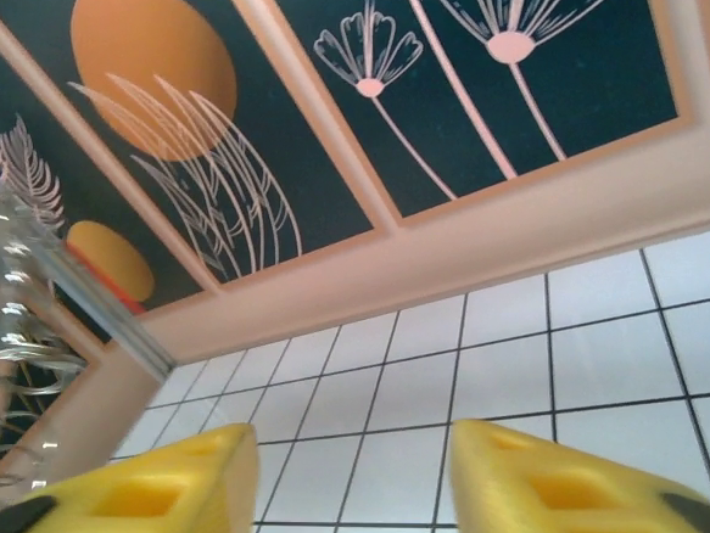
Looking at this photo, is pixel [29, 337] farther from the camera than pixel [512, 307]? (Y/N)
N

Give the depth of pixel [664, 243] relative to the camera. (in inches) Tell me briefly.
Approximately 20.0 in.

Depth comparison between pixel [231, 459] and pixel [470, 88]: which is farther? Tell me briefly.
I think pixel [470, 88].

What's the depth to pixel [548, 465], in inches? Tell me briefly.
Estimated at 2.8 in.

